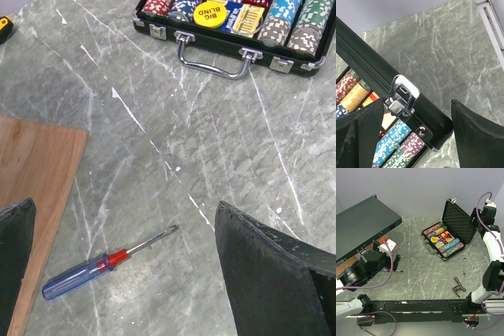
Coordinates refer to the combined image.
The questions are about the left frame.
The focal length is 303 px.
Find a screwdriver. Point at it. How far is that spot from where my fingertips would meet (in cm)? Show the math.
Where the fingertips would meet: at (124, 205), depth ≈ 14.9 cm
Screwdriver: at (103, 264), depth ≈ 38.3 cm
Forward = object depth − fingertip depth = 38.3 − 14.9 = 23.4 cm
Right of the fingertips ≈ -3.6 cm
Down from the fingertips ≈ 10.3 cm
Straight-line distance = √(forward² + right² + down²) = √(23.4² + (-3.6)² + 10.3²) = 25.8 cm
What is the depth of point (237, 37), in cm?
44.2
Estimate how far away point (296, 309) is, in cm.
7.2
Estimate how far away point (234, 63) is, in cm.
47.1
